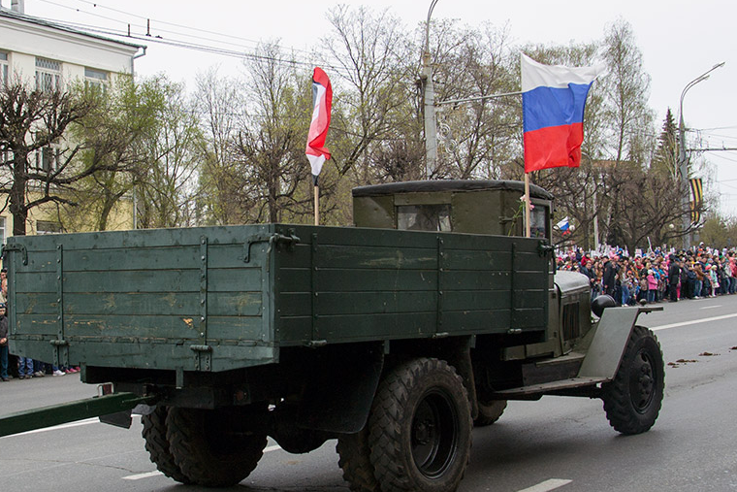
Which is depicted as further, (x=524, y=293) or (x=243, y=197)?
(x=243, y=197)

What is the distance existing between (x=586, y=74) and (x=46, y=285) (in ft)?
17.5

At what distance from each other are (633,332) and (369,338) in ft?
12.5

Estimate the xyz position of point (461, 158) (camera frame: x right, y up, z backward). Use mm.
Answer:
(3452, 3249, -34267)

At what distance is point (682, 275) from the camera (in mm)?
35348

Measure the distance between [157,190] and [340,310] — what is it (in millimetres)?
39910

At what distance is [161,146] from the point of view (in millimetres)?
45758

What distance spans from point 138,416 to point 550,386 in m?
4.66

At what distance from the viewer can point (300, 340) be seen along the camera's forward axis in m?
5.08

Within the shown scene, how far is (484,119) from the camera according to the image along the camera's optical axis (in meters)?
38.7

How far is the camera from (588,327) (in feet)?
28.8

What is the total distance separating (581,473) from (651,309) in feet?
8.24

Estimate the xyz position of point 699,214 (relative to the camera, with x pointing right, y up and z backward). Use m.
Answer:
(17.97, 1.69, -49.27)

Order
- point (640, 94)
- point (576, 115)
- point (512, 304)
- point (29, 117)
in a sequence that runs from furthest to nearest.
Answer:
1. point (640, 94)
2. point (29, 117)
3. point (576, 115)
4. point (512, 304)

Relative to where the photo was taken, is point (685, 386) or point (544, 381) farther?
point (685, 386)

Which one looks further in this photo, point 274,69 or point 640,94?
point 640,94

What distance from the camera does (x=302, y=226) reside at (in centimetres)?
512

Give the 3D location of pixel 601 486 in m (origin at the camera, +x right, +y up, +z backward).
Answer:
(1.65, -1.70, -6.41)

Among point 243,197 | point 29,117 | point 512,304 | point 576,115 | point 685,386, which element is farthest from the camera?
point 243,197

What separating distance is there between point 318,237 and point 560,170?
3383 centimetres

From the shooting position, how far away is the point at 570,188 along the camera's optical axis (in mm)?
40556

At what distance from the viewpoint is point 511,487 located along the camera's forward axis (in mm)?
6462

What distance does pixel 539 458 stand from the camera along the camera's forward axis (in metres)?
7.46
